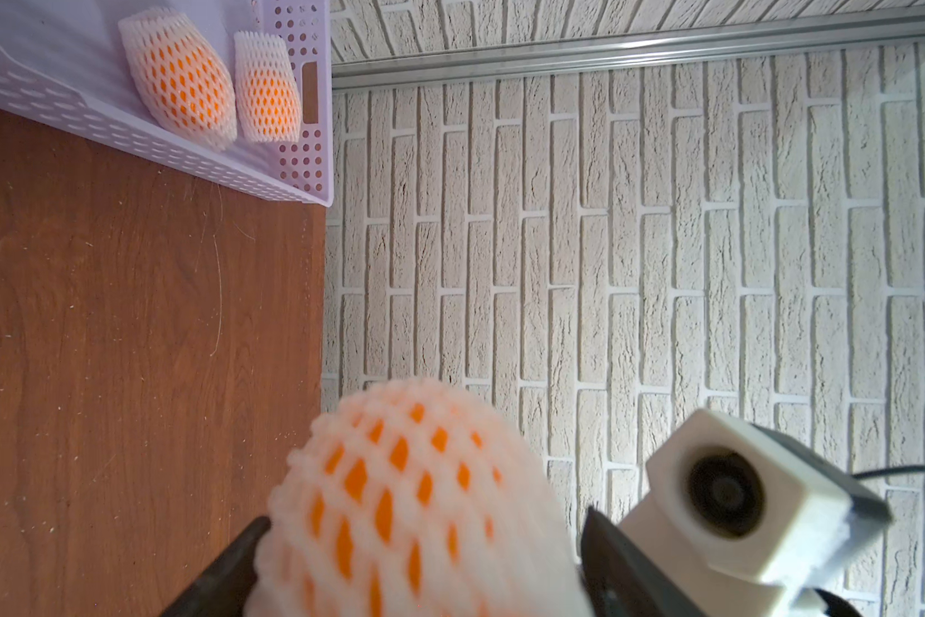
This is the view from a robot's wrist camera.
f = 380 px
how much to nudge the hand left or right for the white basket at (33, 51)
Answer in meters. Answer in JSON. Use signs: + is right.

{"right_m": -0.244}

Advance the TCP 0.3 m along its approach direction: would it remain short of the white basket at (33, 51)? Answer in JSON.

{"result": false}

